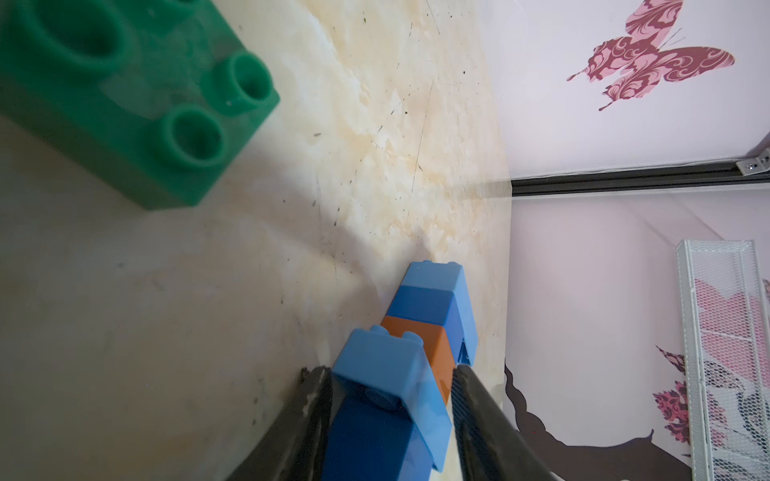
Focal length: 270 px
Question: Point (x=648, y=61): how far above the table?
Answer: approximately 19.6 cm

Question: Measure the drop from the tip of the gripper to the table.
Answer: approximately 2.2 cm

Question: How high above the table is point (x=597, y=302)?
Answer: approximately 16.0 cm

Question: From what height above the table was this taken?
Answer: approximately 7.0 cm

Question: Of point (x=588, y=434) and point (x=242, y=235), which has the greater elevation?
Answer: point (x=588, y=434)

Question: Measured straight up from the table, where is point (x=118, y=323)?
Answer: approximately 0.0 cm

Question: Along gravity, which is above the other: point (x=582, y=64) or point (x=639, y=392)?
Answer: point (x=639, y=392)

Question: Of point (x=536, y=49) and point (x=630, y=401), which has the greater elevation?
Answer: point (x=630, y=401)

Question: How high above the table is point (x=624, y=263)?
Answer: approximately 20.5 cm

